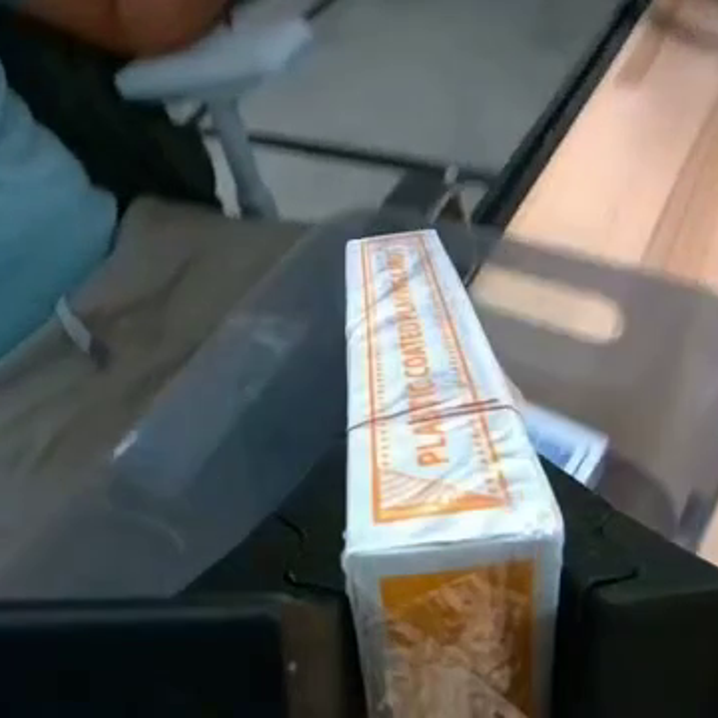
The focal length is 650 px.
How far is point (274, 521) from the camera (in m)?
0.07
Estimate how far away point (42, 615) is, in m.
0.03
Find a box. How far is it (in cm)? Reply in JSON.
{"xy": [453, 521], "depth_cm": 6.1}
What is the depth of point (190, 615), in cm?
3.4
